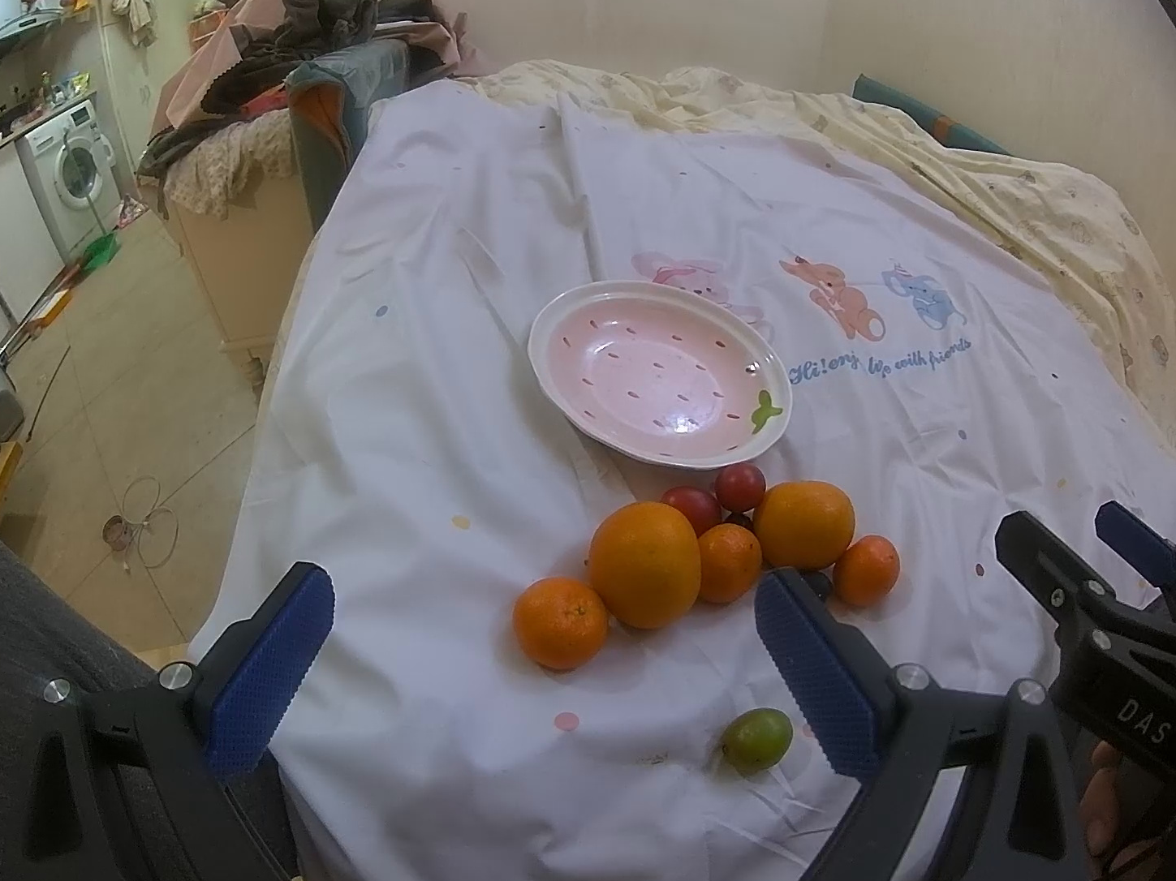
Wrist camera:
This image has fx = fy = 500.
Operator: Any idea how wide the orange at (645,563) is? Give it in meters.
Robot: around 0.053 meters
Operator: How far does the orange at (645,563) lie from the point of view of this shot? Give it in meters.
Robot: around 0.219 meters
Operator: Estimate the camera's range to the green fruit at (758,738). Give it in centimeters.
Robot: around 17.5 centimeters
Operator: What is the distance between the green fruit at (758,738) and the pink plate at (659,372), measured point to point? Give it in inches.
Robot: around 10.8 inches
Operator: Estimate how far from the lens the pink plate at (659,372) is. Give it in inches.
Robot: around 15.0 inches
